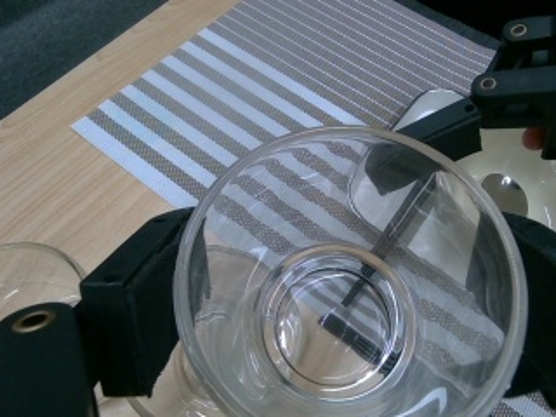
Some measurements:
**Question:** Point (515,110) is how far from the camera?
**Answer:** 123mm.

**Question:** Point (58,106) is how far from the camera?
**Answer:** 312mm.

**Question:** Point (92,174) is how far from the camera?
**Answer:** 285mm.

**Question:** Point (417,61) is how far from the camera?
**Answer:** 339mm.

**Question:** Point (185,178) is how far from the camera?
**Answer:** 284mm.

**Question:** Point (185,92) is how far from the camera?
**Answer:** 319mm.

